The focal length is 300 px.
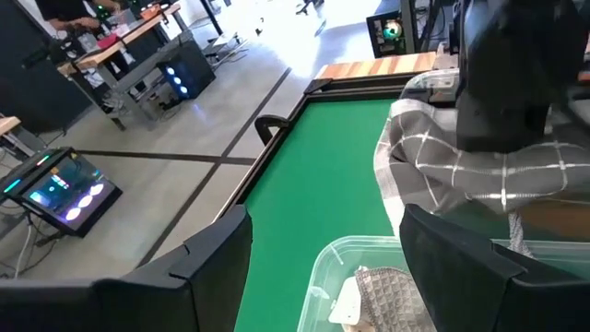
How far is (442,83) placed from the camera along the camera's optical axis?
1.022 ft

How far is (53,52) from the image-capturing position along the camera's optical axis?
3.034 m

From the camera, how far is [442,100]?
0.979 feet

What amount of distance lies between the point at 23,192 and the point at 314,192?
7.875 ft

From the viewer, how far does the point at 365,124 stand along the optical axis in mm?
613

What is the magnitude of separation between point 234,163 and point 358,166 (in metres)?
1.757

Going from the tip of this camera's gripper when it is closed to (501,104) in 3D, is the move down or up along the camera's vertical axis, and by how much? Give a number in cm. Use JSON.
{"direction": "up", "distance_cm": 6.0}

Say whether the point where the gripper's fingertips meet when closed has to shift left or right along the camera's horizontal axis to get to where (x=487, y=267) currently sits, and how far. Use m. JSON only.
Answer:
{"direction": "right", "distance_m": 0.030}

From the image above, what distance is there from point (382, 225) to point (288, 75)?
269.1cm

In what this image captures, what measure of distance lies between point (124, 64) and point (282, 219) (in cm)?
332.0

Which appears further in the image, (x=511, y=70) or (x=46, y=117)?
(x=46, y=117)

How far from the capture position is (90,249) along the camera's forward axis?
210.9 centimetres

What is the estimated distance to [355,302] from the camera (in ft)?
0.782

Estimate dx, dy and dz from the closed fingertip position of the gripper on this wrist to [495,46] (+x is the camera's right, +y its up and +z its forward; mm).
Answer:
(103, 89, 60)

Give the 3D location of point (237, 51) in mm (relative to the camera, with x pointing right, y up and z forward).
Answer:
(-804, 1554, 3947)

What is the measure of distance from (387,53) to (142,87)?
8.993ft

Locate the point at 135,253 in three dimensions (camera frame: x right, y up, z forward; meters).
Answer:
(-1.050, -0.546, 1.909)

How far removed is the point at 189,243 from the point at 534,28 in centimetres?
19.8

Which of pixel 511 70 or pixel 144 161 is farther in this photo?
pixel 144 161

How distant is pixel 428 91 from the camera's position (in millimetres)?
313

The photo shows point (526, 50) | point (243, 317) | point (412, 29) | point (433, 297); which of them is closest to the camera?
point (433, 297)

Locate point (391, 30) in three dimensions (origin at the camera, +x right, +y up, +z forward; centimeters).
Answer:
(60.2, 88.8, 191.5)

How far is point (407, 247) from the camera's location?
9.9 centimetres

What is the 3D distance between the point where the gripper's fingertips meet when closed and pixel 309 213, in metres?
0.392

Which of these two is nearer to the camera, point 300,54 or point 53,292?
point 53,292

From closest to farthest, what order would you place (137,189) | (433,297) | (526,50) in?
(433,297)
(526,50)
(137,189)

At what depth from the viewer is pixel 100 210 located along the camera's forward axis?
2.387m
